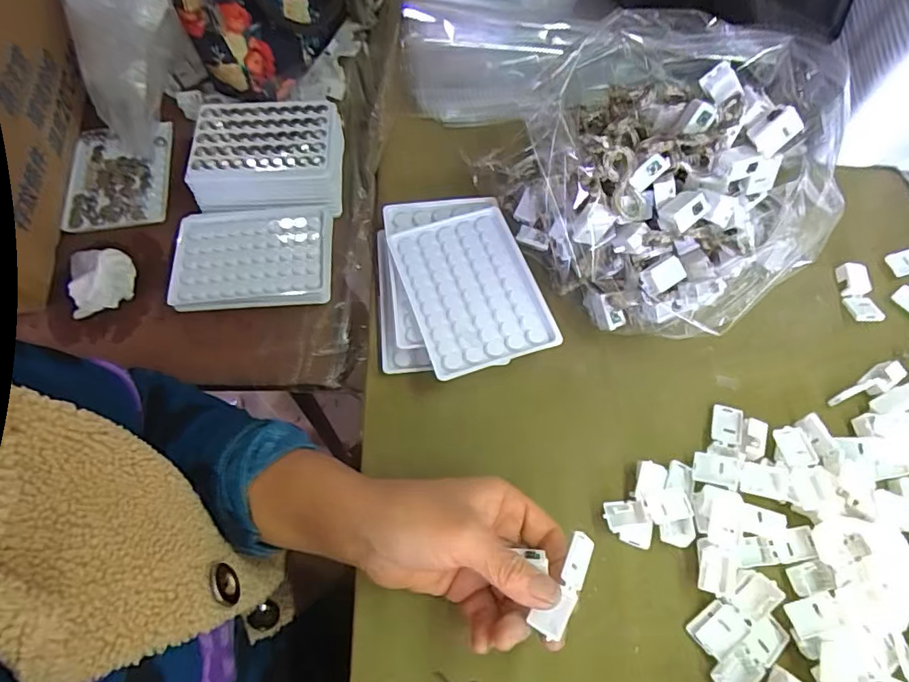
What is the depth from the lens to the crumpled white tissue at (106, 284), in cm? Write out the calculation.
Edge pixels: (87, 250), (87, 318)
True size parallel to the image plane ≈ 5.8 cm
Apparent size = 318 - 250 = 68 px
Focal length ≈ 540 px
Depth = focal length · true size / apparent size = 540 · 5.8 / 68 = 46.1 cm
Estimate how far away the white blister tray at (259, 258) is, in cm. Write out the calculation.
Edge pixels: (172, 262), (332, 253)
True size parallel to the image plane ≈ 14.1 cm
Apparent size = √((332 - 172)² + (262 - 253)²) = 160 px
Depth = focal length · true size / apparent size = 540 · 14.1 / 160 = 47.6 cm
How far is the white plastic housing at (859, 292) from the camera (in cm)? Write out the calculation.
Edge pixels: (845, 262), (868, 323)
True size parallel to the image plane ≈ 5.1 cm
Apparent size = √((868 - 845)² + (323 - 262)²) = 65 px
Depth = focal length · true size / apparent size = 540 · 5.1 / 65 = 42.4 cm
